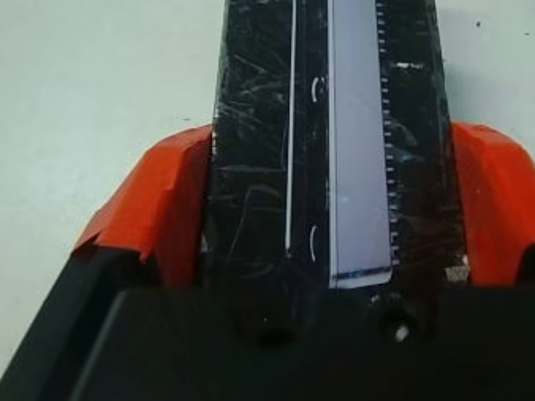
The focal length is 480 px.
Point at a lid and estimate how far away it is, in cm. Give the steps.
Pixel: (333, 84)
Edges: (217, 98), (448, 117)
Size in the image = sqrt((448 - 217)^2 + (117 - 98)^2) = 232 px
True size ≈ 5.6 cm
Depth = focal length * true size / size in the image = 480 * 5.6 / 232 = 11.6 cm
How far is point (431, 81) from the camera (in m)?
0.122
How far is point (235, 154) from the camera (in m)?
0.108
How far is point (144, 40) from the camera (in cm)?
17.7
